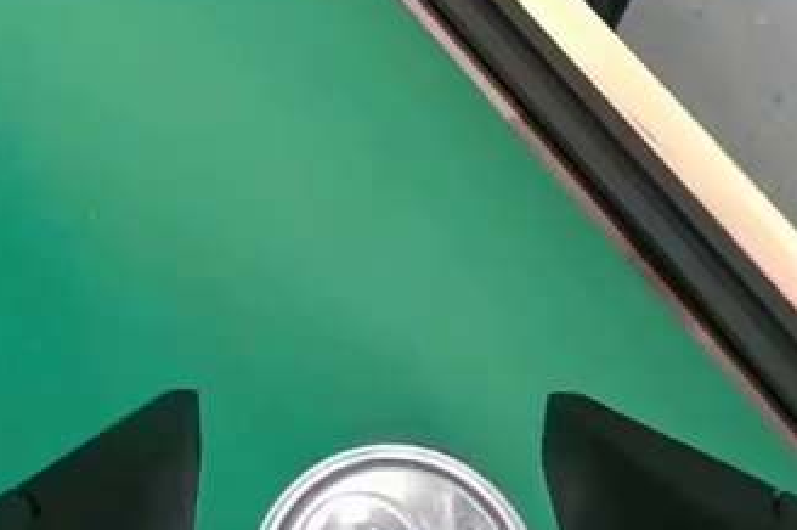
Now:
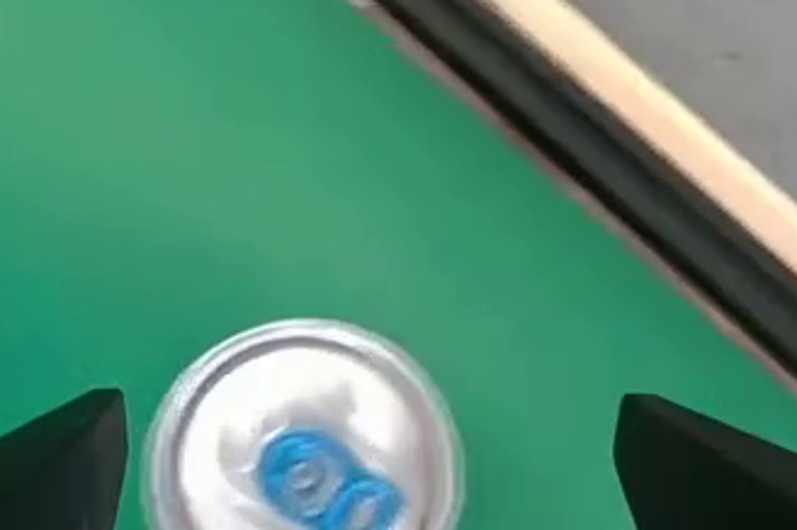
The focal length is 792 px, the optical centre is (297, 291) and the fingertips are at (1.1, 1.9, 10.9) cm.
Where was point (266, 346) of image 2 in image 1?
[364, 465]
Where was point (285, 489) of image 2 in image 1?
out of view
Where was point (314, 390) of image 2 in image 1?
[408, 512]
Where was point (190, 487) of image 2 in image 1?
out of view
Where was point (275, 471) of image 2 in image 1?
out of view
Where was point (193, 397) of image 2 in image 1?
[293, 508]
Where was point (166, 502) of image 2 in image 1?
out of view
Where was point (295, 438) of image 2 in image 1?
out of view
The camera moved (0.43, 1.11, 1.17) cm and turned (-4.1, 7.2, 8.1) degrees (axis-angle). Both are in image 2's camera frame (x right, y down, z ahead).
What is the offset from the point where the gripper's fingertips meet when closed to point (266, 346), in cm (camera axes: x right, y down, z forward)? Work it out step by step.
In image 1: (364, 465)
Lens distortion: small
Corrected for the turn = (364, 465) rotated by (4.1, -7.2, -8.1) degrees = (284, 402)
Shift in y = 402 − 346 = 56 px
Pixels from centre = 402 − 291 = 111 px
Depth = (focal length × move down − pixels from centre × move ahead) ÷ shift = (792 × 1.11 − 111 × 1.17) ÷ 56 = (879.12 − 129.87) ÷ 56 = 749.25 ÷ 56 = 13.4 cm
Right of the camera = (x − centre x) × depth ÷ focal length = (266 − 297) × 13.4 ÷ 792 = -0.5 cm
Down from the camera = (y − centre y) × depth ÷ focal length = (346 − 291) × 13.4 ÷ 792 = 0.9 cm
Offset = (right, down, depth) − fingertips = (-0.5, 0.9, 13.4) − (1.1, 1.9, 10.9) = (-1.6, -1.0, 2.5) cm
Between the fingers? no
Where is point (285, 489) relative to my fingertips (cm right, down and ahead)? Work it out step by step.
In image 1: out of view, so can't triangulate
Estimated depth ≈ 13.1 cm
Right of the camera = (x − centre x) × depth ÷ focal length = (285 − 297) × 13.1 ÷ 792 = -0.2 cm
Down from the camera = (y − centre y) × depth ÷ focal length = (489 − 291) × 13.1 ÷ 792 = 3.3 cm
Offset = (right, down, depth) − fingertips = (-0.2, 3.3, 13.1) − (1.1, 1.9, 10.9) = (-1.3, 1.4, 2.2) cm
Between the fingers? no
